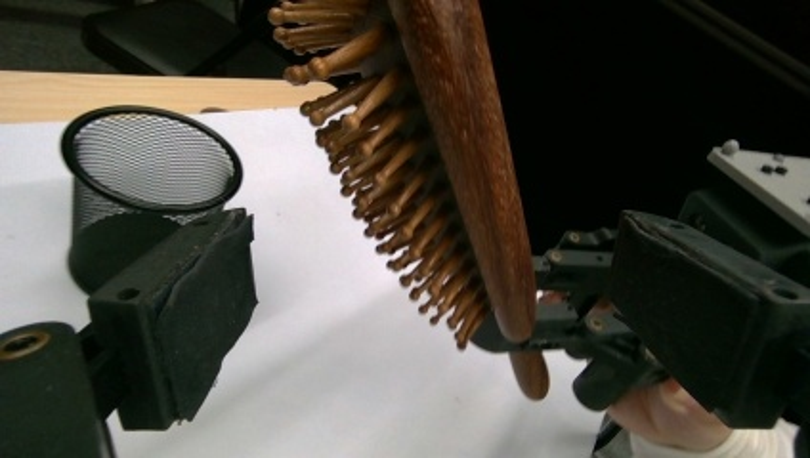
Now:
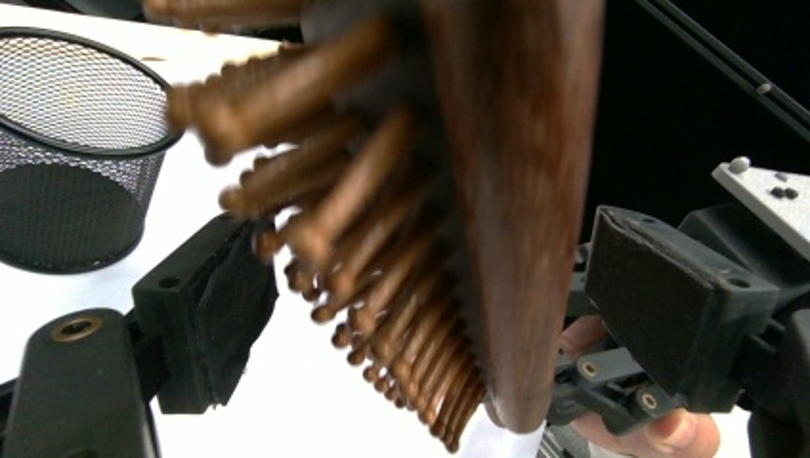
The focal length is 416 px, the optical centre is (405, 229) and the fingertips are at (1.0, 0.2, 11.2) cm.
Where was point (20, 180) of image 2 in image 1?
[101, 233]
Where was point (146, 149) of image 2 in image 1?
[208, 206]
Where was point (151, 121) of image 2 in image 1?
[214, 179]
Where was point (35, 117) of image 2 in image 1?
[120, 179]
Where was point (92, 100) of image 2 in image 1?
[165, 163]
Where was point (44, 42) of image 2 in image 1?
[131, 118]
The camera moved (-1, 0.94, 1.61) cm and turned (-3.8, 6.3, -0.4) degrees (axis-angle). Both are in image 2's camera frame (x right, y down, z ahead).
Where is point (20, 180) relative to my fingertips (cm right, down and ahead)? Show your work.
Same point in image 1: (101, 233)
Lens distortion: small
Corrected for the turn = (101, 233) rotated by (3.8, -6.3, 0.4) degrees = (24, 202)
Disparity in y = 202 - 180 = 22 px
Pixels from centre = 202 - 229 = -27 px
Depth = (focal length × move down - pixels from centre × move ahead) / disparity = (416 × 0.94 - (-27) × 1.61) / 22 = (391.04 - (-43.47)) / 22 = 434.51 / 22 = 19.8 cm
Right of the camera ≈ -18.5 cm
Down from the camera ≈ -2.3 cm
Offset = (right, down, depth) - fingertips = (-18.5, -2.3, 19.8) - (1.0, 0.2, 11.2) = (-19.5, -2.5, 8.6) cm
Between the fingers? no
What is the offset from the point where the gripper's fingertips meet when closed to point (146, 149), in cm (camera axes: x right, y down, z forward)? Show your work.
Same point in image 1: (208, 206)
Lens distortion: small
Corrected for the turn = (208, 206) rotated by (3.8, -6.3, 0.4) degrees = (147, 174)
Disparity in y = 174 - 149 = 25 px
Pixels from centre = 174 - 229 = -55 px
Depth = (focal length × move down - pixels from centre × move ahead) / disparity = (416 × 0.94 - (-55) × 1.61) / 25 = (391.04 - (-88.55)) / 25 = 479.59 / 25 = 19.2 cm
Right of the camera = (x - centre x) × depth / focal length = (146 - 405) × 19.2 / 416 = -12.0 cm
Down from the camera = (y - centre y) × depth / focal length = (149 - 229) × 19.2 / 416 = -3.7 cm
Offset = (right, down, depth) - fingertips = (-12.0, -3.7, 19.2) - (1.0, 0.2, 11.2) = (-13.0, -3.9, 8.0) cm
Between the fingers? no
